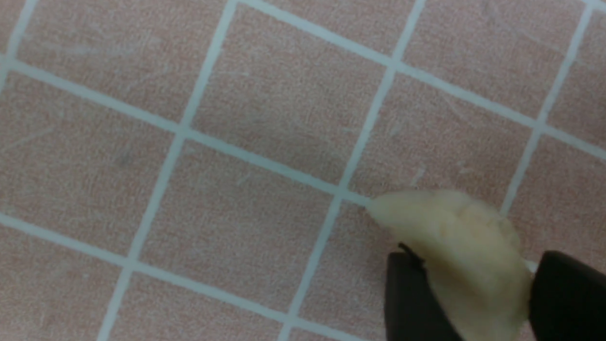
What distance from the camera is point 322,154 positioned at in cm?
13.7

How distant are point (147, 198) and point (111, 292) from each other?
30 mm

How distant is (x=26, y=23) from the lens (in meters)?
0.126

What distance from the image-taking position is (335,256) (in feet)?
0.458

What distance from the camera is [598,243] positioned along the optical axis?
14.9 cm

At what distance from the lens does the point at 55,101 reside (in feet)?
0.420

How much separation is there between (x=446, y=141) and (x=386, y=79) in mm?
28

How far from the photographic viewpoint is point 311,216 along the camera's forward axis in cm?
13.8

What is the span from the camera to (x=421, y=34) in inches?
5.44

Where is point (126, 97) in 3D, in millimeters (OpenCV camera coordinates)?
(-52, -22, 130)

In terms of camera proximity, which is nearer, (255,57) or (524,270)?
(524,270)

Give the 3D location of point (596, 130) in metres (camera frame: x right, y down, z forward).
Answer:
(0.099, -0.013, 0.147)

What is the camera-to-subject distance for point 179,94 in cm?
13.2

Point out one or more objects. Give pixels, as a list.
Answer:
- cream dumpling (454, 229)

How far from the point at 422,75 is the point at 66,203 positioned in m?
0.115

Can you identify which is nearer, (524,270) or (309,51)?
(524,270)

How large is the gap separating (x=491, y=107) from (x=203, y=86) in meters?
0.092

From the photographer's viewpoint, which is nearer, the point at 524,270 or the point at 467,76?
the point at 524,270
